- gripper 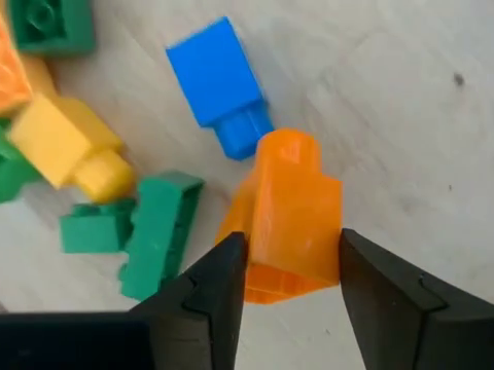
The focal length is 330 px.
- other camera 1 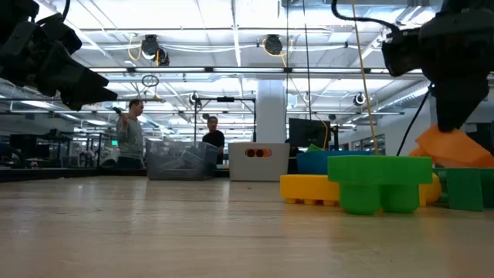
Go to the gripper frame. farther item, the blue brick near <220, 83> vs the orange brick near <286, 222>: the blue brick
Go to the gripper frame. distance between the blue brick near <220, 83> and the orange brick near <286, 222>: 8.1 centimeters
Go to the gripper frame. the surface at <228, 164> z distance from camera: 19.0 centimeters
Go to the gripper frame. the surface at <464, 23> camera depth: 15.9 centimeters
